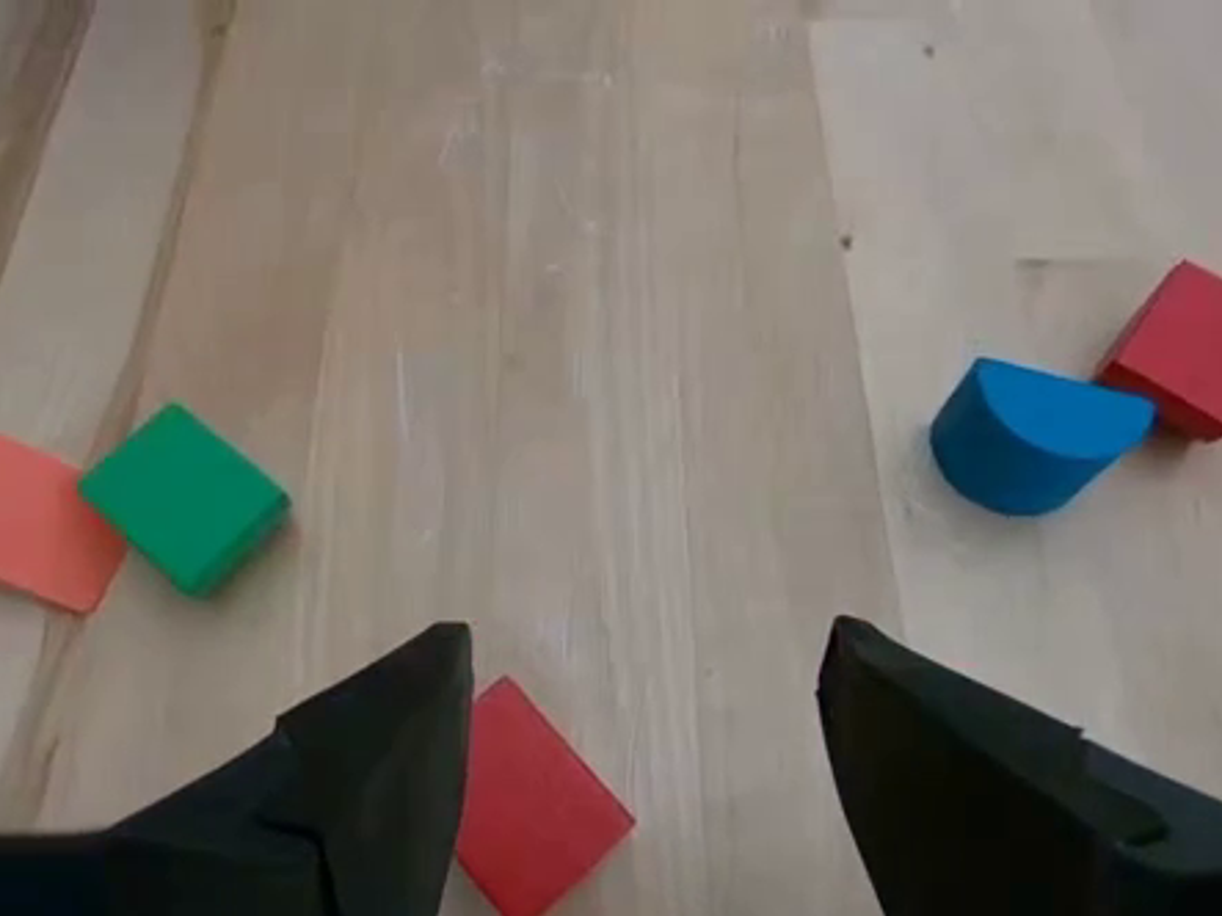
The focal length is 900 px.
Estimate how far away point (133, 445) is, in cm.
20.1
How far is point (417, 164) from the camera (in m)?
0.264
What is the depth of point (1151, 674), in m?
0.197
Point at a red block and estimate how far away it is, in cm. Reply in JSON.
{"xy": [1195, 349], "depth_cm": 20.8}
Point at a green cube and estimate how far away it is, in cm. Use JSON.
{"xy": [177, 492], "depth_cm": 19.6}
